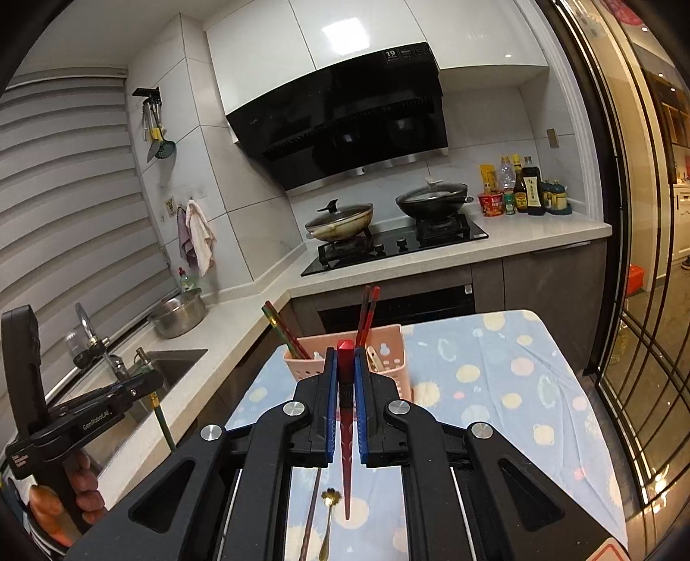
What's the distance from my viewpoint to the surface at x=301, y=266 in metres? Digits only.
1.246

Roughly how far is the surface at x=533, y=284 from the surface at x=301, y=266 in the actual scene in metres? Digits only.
0.998

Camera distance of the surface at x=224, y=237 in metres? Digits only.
0.979

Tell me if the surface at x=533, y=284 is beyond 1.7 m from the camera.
Nope.

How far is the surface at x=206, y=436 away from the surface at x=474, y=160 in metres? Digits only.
1.476

